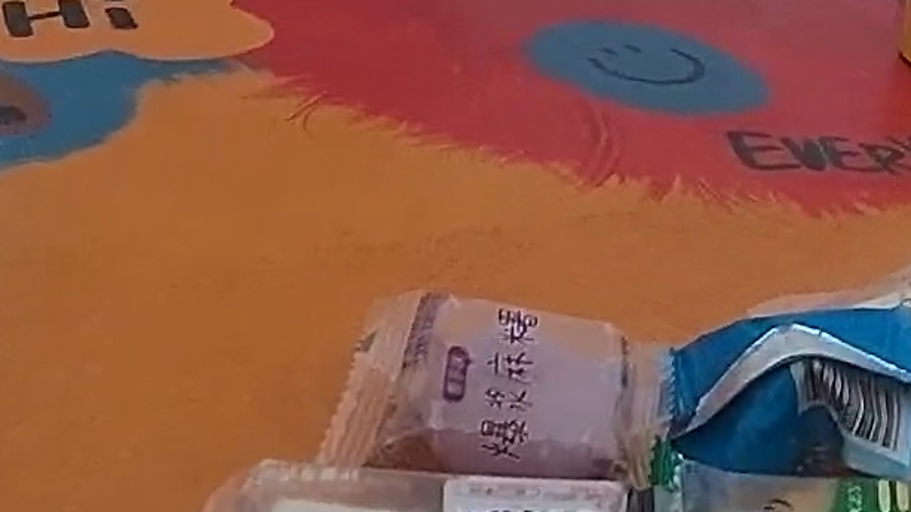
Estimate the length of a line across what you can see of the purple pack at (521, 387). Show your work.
True span ≈ 5.9 cm
Opposite edges: (345, 378), (658, 395)
Span in pixels = sqrt((658 - 345)^2 + (395 - 378)^2) = 313 px
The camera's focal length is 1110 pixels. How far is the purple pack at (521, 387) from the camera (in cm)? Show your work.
Depth = focal length * true span / span in pixels = 1110 * 5.9 / 313 = 20.9 cm
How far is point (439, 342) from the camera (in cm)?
20.2
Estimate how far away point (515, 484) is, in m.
0.163
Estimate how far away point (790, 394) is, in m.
0.198
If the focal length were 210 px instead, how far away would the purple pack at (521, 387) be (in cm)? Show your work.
Depth = focal length * true span / span in pixels = 210 * 5.9 / 313 = 4.0 cm
